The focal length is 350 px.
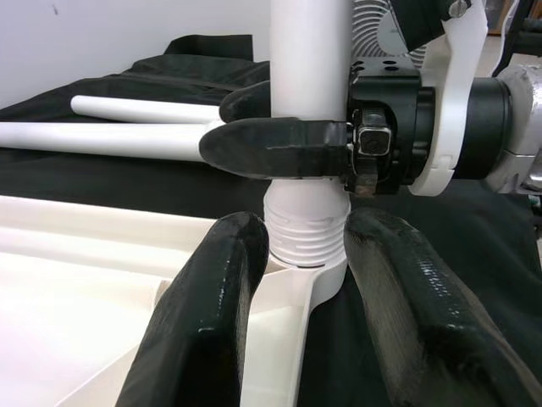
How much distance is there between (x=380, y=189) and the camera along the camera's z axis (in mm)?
168

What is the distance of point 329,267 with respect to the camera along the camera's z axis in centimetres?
20.8

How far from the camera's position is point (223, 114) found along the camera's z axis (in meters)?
0.204

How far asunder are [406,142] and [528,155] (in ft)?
0.176

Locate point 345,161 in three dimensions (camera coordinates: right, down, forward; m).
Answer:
(0.032, -0.019, 0.152)

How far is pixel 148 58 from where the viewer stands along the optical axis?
0.647 metres

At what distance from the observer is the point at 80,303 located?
0.220 m

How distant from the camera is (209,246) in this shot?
75mm

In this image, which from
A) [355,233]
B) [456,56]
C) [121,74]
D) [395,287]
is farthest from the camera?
[121,74]

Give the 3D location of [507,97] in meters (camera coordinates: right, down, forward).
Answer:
(0.102, -0.047, 0.149)

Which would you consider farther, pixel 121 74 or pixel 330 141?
pixel 121 74

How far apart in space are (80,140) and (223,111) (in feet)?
0.846

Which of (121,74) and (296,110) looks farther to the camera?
(121,74)

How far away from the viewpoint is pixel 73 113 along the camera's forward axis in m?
0.476

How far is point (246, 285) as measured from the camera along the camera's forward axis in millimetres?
75

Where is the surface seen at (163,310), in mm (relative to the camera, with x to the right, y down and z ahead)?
(-20, 20, 63)

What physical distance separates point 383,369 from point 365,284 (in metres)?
0.019

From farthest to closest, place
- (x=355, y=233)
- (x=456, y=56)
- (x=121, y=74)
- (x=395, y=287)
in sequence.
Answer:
1. (x=121, y=74)
2. (x=456, y=56)
3. (x=355, y=233)
4. (x=395, y=287)

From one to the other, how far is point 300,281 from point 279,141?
9.6 centimetres

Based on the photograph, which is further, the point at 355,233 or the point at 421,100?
the point at 421,100

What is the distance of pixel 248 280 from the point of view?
0.079m

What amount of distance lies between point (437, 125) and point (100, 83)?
0.538 metres

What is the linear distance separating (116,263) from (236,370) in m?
0.200
